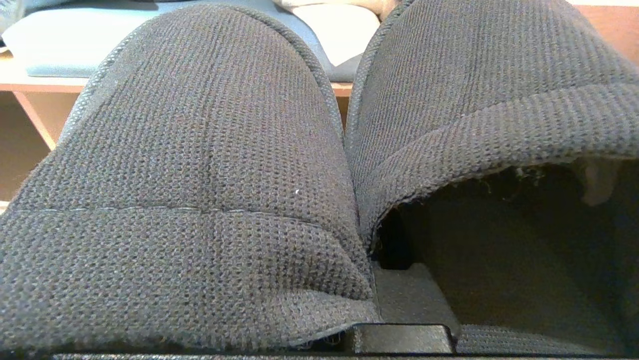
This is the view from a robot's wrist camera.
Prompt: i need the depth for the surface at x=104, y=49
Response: 61.5 centimetres

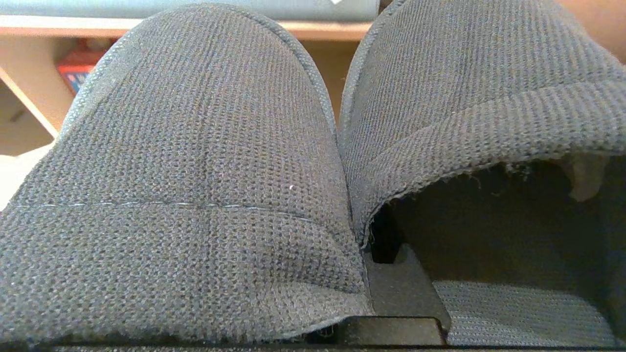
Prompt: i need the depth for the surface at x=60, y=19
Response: 54.1 centimetres

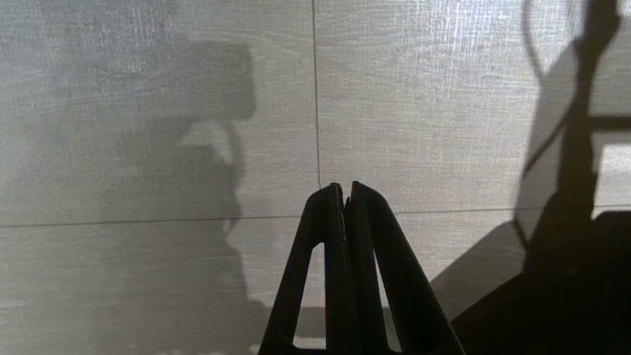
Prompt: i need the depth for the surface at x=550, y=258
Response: 47.8 centimetres

